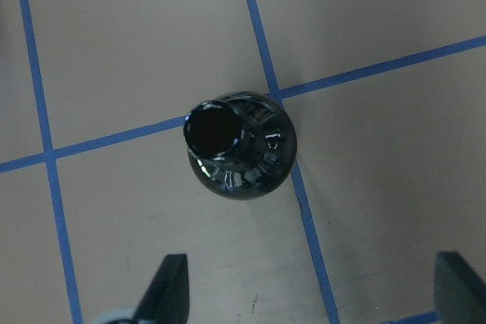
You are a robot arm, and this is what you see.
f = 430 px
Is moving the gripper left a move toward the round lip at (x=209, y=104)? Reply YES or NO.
YES
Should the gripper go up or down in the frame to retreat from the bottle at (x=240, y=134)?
down
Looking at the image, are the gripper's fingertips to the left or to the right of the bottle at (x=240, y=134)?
right
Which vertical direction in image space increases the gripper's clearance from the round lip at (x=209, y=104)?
down
